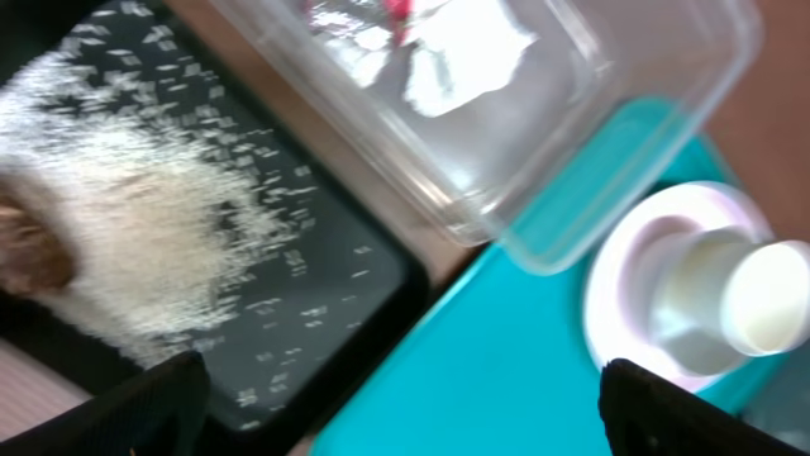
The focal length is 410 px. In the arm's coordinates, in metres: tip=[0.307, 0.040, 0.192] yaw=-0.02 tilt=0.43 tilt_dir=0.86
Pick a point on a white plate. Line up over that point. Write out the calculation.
White plate: at (699, 207)
Spot straight below the gripper: (324, 241)
Offset right in the picture ~ 0.311 m
Offset up in the picture ~ 0.021 m
Picture right, in the arm's axes = (cos(yaw), sin(yaw)) = (cos(-0.02), sin(-0.02)) = (1.000, -0.020)
Picture up, in the arm's axes = (-sin(yaw), cos(yaw)) = (0.020, 1.000)
Move = offset right * picture right + offset up * picture up = 0.311 * (1.000, -0.020) + 0.021 * (0.020, 1.000) = (0.311, 0.015) m
Target = tip + move = (0.307, 0.040) + (0.311, 0.015) = (0.618, 0.055) m
Distance to move = sqrt(0.311**2 + 0.015**2) = 0.311 m
Lined up already (within 0.02 m)? 0.311 >= 0.02, so no
